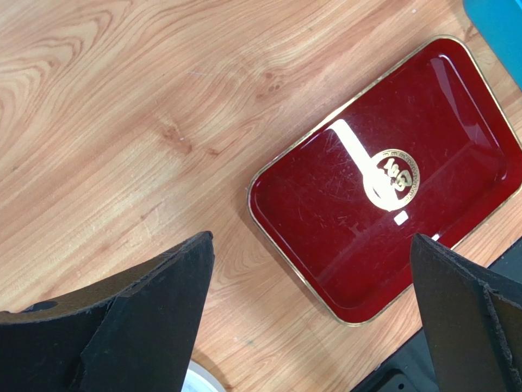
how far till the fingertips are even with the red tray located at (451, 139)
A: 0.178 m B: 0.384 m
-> A
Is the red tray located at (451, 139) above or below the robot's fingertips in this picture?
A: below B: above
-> B
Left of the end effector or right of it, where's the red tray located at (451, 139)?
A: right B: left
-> A
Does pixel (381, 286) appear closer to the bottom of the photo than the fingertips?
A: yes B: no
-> A
